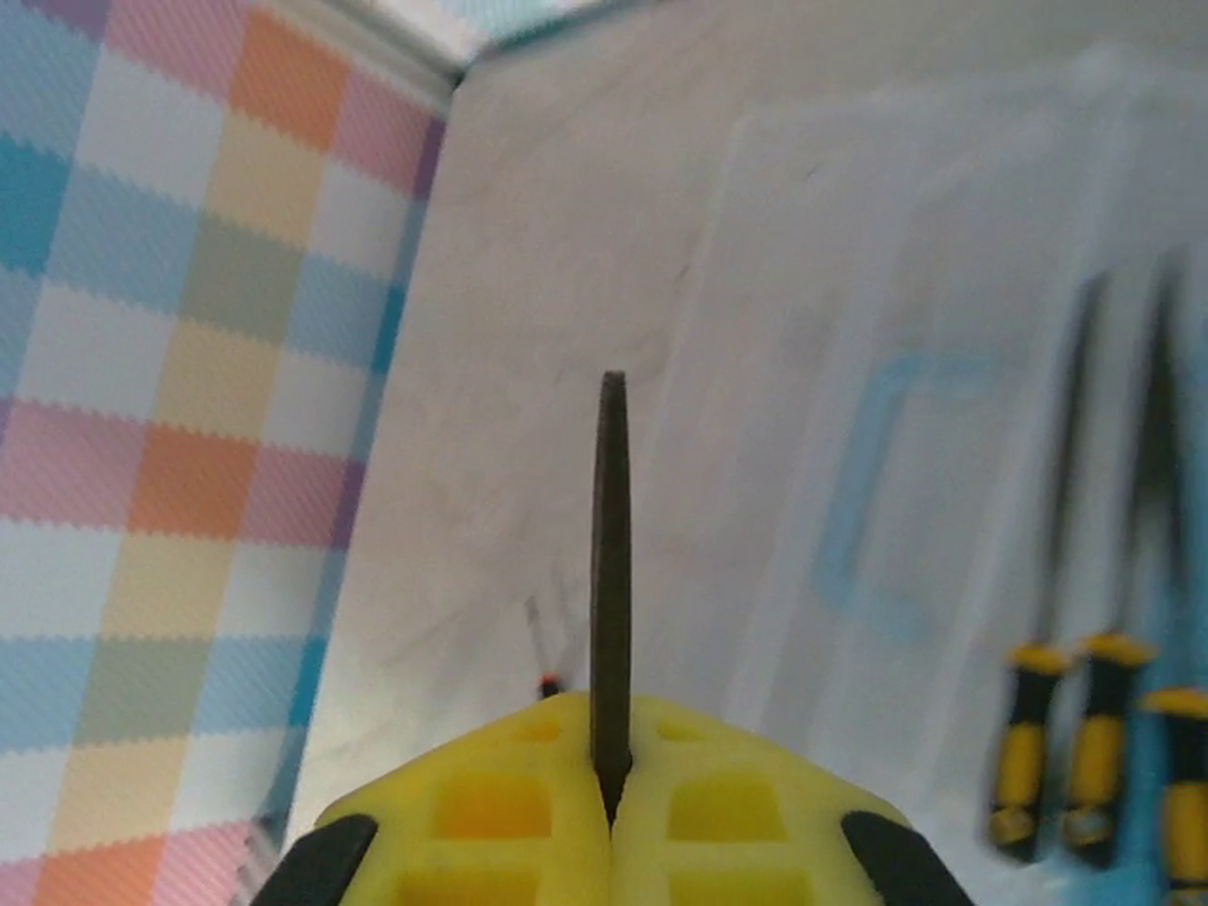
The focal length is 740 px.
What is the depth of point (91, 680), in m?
0.579
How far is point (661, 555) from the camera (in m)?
0.418
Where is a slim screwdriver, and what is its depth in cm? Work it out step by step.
Location: (1039, 661)
Endpoints: (1008, 853), (1101, 277)
Apparent size = √((1101 - 1008)² + (853 - 277)²) = 583 px
Actual size ≈ 17.4 cm
Distance = focal length · actual size / apparent size = 740 · 17.4 / 583 = 22.1 cm
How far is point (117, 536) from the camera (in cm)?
57.8
